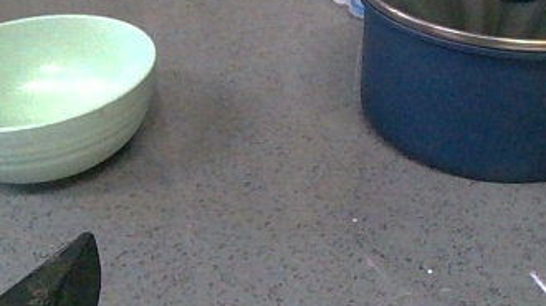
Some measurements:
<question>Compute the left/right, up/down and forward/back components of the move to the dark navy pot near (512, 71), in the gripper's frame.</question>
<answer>It's 0.093 meters to the right, 0.079 meters down and 0.213 meters forward.</answer>
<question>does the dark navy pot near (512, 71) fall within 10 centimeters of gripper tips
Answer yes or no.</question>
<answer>No</answer>
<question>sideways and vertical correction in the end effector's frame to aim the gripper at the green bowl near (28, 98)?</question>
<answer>The sideways and vertical offset from the gripper's axis to the green bowl near (28, 98) is 0.186 meters to the left and 0.138 meters down.</answer>
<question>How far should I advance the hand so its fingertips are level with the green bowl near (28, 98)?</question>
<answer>Something like 0.289 meters.</answer>
